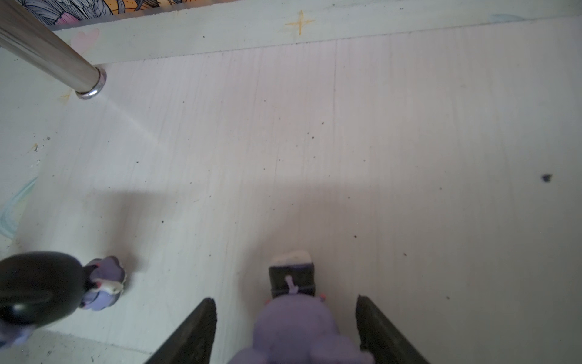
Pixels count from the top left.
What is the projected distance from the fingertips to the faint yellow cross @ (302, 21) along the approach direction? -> Around 0.240 m to go.
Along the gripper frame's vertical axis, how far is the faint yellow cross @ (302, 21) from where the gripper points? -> Shift 0.148 m up.
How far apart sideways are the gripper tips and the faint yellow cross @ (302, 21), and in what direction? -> Should be 0.023 m right.
